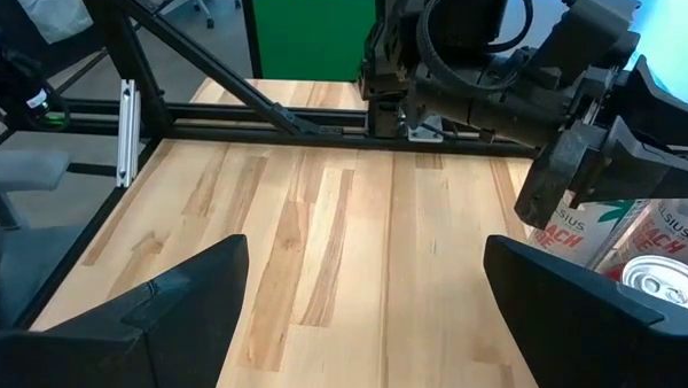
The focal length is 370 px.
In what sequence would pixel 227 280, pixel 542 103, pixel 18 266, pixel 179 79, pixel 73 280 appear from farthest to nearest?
pixel 179 79, pixel 18 266, pixel 73 280, pixel 542 103, pixel 227 280

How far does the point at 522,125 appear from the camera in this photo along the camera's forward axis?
0.260m

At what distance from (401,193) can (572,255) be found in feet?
0.780

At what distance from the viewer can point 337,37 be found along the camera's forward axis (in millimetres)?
1463

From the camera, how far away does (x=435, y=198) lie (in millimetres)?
502

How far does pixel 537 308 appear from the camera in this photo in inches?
3.31

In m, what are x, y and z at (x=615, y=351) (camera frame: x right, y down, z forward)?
(0.047, 0.027, 0.064)

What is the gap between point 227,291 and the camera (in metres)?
0.089

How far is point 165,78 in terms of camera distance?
2.322 metres

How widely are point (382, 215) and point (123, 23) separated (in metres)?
0.413

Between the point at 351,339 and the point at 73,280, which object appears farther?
the point at 73,280

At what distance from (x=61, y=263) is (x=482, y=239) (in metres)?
0.510

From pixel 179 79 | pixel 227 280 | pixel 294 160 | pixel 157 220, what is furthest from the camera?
pixel 179 79

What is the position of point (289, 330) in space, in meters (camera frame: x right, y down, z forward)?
(-0.056, 0.140, 0.385)

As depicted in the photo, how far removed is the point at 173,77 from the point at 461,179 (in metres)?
2.307

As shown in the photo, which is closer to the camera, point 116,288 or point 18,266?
point 116,288

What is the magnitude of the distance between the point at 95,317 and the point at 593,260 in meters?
0.332

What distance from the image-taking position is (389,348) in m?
0.369

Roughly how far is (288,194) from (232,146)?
146 mm

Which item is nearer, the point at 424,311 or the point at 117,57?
the point at 424,311

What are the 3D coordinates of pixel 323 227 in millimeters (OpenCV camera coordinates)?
(-25, 43, 473)

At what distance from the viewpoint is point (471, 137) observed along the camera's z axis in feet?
1.832

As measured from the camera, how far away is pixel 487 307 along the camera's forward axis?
0.395m
